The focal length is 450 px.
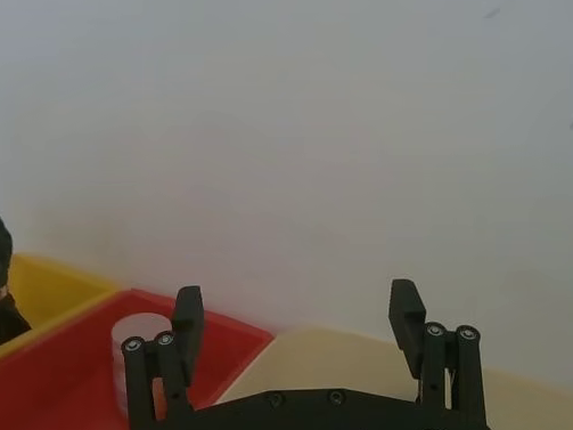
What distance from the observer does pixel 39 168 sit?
0.507 metres

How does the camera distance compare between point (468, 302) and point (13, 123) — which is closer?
point (468, 302)

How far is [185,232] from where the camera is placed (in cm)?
45.5

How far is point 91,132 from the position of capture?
1.523 feet

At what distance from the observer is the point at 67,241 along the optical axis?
52.2 centimetres

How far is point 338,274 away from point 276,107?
0.156m

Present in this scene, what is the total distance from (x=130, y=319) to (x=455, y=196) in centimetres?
29.0

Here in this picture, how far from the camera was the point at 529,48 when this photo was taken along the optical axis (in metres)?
0.297

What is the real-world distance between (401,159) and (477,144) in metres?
0.056

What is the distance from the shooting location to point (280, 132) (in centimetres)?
38.5

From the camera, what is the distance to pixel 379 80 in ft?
1.118

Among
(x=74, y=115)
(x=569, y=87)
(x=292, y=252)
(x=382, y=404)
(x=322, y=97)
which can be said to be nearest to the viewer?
(x=382, y=404)

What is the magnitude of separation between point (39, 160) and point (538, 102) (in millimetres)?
498

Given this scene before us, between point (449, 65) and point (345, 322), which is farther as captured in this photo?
point (345, 322)

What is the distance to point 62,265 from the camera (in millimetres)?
522

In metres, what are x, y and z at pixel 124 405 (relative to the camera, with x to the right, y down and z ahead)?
(-0.138, 0.162, 0.383)

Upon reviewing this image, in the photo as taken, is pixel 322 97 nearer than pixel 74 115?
Yes

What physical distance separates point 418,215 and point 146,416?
28.1 centimetres

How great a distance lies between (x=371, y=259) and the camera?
0.387 m

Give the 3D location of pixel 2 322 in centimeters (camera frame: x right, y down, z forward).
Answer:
(-26.2, 9.9, 40.8)

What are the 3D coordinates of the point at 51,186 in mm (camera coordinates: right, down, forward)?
(-270, -33, 508)

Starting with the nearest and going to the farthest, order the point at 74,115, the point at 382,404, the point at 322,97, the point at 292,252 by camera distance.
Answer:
the point at 382,404 → the point at 322,97 → the point at 292,252 → the point at 74,115

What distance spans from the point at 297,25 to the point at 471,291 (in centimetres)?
25.3
